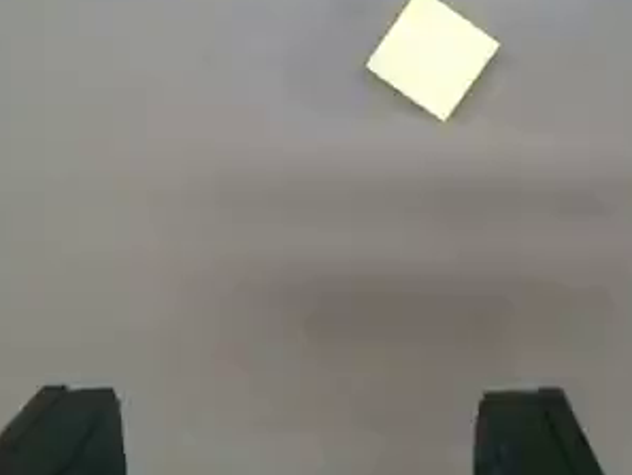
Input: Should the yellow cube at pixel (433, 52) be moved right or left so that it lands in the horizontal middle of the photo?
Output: left
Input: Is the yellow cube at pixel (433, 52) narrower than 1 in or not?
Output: No.
